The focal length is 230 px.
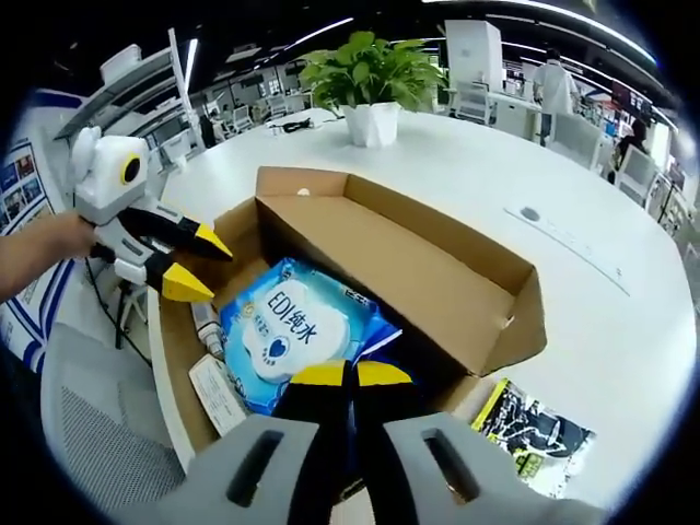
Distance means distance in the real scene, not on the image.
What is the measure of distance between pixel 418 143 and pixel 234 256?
1.815 ft

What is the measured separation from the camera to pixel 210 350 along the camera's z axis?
194 millimetres

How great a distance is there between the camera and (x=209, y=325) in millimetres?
209

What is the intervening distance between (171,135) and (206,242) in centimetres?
545.5

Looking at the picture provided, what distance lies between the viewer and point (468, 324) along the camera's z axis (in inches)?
5.32

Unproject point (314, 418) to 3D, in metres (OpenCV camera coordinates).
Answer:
(-0.012, 0.051, 0.060)

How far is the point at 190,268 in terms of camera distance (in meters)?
0.242

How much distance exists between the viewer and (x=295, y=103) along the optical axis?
187.48 inches

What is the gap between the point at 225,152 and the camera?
0.943 meters

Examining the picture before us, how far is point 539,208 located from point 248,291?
481mm

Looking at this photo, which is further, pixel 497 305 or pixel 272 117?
pixel 272 117

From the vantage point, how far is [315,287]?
0.581 feet

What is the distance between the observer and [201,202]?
52.8 cm

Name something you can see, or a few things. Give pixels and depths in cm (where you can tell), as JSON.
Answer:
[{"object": "card", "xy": [219, 396], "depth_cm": 12.4}, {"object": "blue soft wipes pack", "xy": [287, 326], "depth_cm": 15.8}, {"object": "open cardboard shoe box", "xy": [438, 273], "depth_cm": 19.6}, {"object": "printed sheet", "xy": [533, 421]}, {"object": "small tube", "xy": [206, 326], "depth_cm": 20.7}, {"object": "mesh chair", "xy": [88, 448]}]

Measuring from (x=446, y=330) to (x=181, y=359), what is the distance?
20.4 centimetres

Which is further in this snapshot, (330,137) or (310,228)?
(330,137)

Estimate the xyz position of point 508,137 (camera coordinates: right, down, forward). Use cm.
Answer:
(57.6, -44.6, 61.3)

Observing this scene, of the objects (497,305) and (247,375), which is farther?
(497,305)
